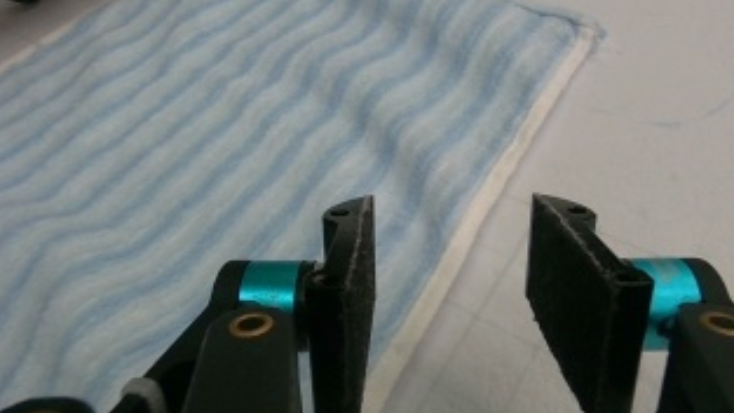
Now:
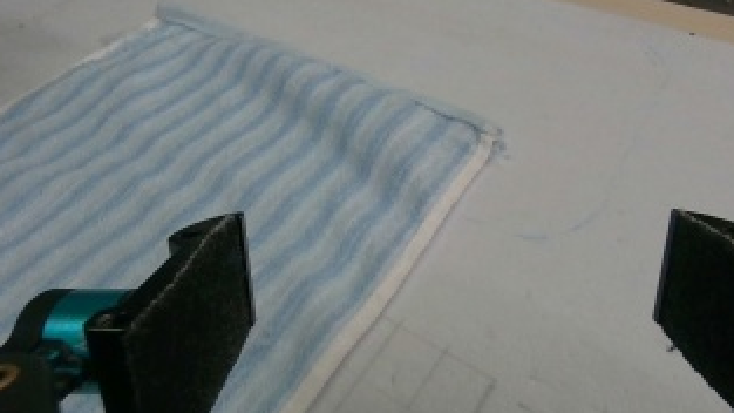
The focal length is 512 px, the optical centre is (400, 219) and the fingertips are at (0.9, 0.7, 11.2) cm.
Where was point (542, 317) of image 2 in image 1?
[693, 195]
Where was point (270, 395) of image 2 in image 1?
[413, 272]
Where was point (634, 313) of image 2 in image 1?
out of view
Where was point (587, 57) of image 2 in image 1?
out of view
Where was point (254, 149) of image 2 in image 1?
[337, 45]
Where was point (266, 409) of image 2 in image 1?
[411, 286]
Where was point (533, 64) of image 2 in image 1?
out of view
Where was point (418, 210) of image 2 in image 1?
[525, 96]
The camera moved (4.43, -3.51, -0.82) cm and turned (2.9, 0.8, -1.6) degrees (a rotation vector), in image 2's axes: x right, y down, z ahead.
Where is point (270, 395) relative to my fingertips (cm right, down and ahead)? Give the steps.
Match in image 1: (413, 272)
Lens distortion: small
With the camera's turn undone = (413, 272) rotated by (-2.9, -0.8, 1.6) degrees = (404, 299)
Parallax in x = 404 − 270 = 134 px
Pixels from centre = 404 − 400 = 4 px
Depth = (focal length × move right − pixels from centre × move ahead) ÷ parallax = (512 × 4.43 − 4 × (-0.82)) ÷ 134 = (2268.16 − (-3.28)) ÷ 134 = 2271.44 ÷ 134 = 17.0 cm
Right of the camera = (x − centre x) × depth ÷ focal length = (270 − 400) × 17.0 ÷ 512 = -4.3 cm
Down from the camera = (y − centre y) × depth ÷ focal length = (395 − 219) × 17.0 ÷ 512 = 5.8 cm
From the fingertips = (right, down, depth) − fingertips = (-4.3, 5.8, 17.0) − (0.9, 0.7, 11.2) = (-5.2, 5.1, 5.8) cm
If I closed now, would that point be between the fingertips? no
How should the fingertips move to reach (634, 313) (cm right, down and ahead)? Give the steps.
Match in image 1: out of view, so can't triangulate
Estimated depth ≈ 18.7 cm
Right of the camera = (x − centre x) × depth ÷ focal length = (634 − 400) × 18.7 ÷ 512 = 8.5 cm
Down from the camera = (y − centre y) × depth ÷ focal length = (313 − 219) × 18.7 ÷ 512 = 3.4 cm
From the fingertips = (right, down, depth) − fingertips = (8.5, 3.4, 18.7) − (0.9, 0.7, 11.2) = (7.6, 2.7, 7.5) cm
If I closed now, would that point be between the fingertips? no
